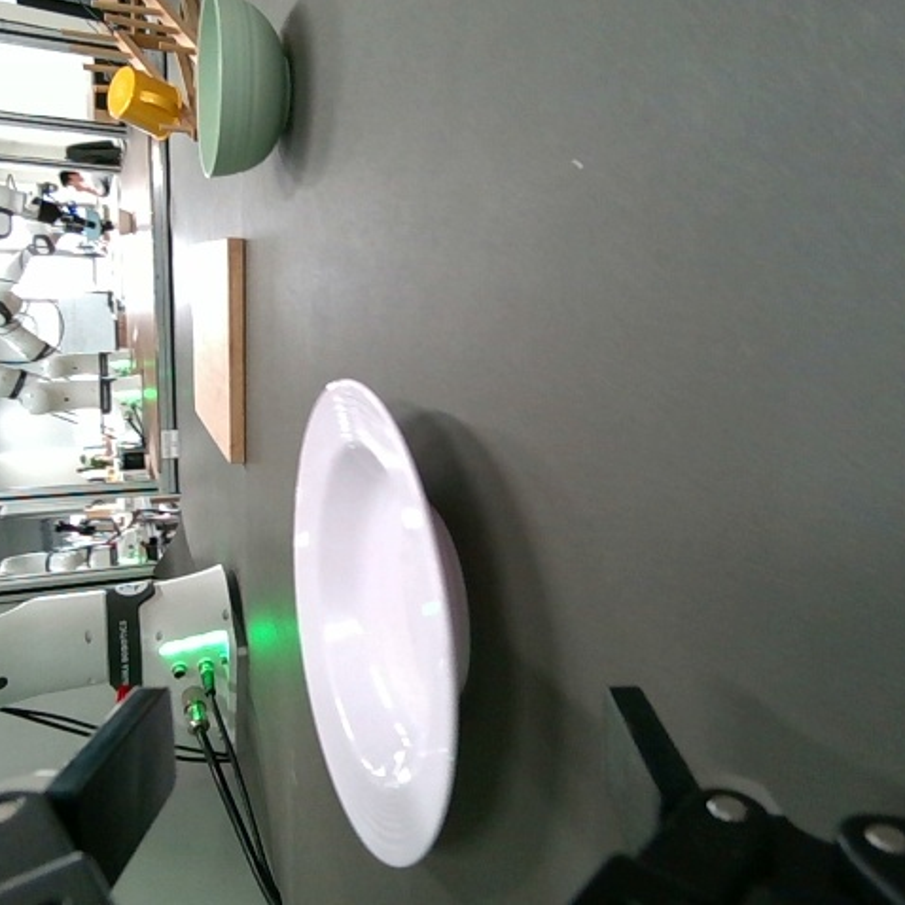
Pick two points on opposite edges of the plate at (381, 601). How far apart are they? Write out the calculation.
True size ≈ 19.8 cm
Edges: (366, 389), (399, 866)
Size in pixels = √((399 − 366)² + (866 − 389)²) = 478 px
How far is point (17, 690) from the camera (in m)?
0.799
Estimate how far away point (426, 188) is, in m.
0.332
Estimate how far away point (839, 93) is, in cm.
14.9
